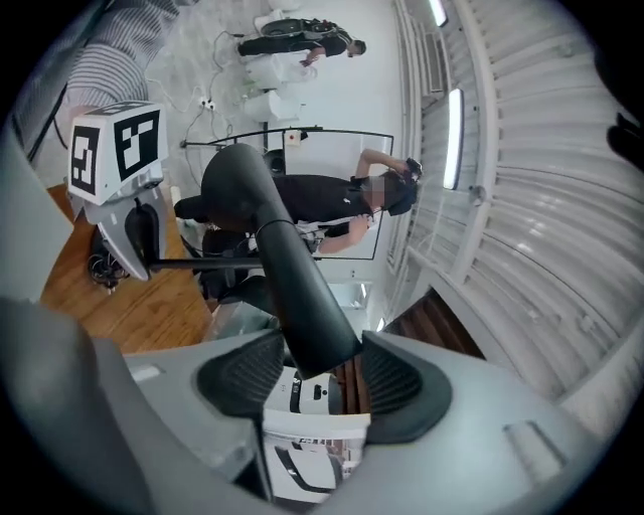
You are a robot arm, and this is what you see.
nearest to cam (pixel <410, 229>|pixel <318, 385>) ... pixel <318, 385>
dist pixel <227, 134> to pixel <437, 275> (feet) ... 11
pixel <358, 311> to pixel <437, 275> depth separation (feet) ... 8
